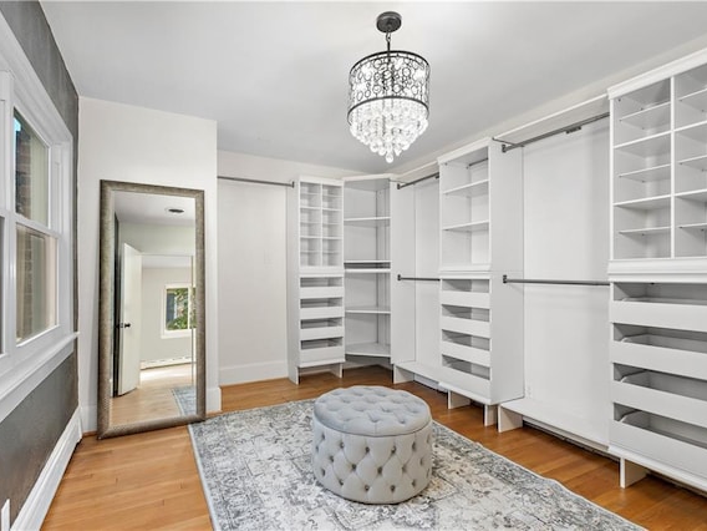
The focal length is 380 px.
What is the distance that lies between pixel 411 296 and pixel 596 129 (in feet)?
7.92

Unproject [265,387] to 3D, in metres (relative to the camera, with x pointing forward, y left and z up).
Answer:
(4.18, 0.97, -1.33)

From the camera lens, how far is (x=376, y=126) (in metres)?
2.08

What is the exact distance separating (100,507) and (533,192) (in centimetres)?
368

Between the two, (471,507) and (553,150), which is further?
(553,150)

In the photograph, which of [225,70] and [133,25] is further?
[225,70]

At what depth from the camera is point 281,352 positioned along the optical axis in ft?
15.0

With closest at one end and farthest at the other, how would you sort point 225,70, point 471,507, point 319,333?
point 471,507
point 225,70
point 319,333

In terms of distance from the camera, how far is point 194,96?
294 cm

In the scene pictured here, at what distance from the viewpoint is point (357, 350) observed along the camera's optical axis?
471cm

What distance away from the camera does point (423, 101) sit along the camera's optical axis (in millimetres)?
2105

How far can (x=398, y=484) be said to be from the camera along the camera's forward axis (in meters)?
2.09

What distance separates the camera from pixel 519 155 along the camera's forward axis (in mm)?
3321

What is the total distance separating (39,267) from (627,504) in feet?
11.9

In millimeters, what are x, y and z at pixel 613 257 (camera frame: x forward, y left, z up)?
(2378, -1577, 49)

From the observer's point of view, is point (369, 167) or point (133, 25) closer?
point (133, 25)

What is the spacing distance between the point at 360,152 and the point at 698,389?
3.45 m

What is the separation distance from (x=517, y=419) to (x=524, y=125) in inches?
92.7

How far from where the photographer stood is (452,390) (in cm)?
350

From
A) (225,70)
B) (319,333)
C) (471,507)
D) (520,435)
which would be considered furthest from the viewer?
(319,333)

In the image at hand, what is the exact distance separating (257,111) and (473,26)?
5.99ft

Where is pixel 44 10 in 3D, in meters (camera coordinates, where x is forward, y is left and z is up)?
(1.96, 1.62, 1.33)

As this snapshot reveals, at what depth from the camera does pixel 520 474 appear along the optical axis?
95.5 inches
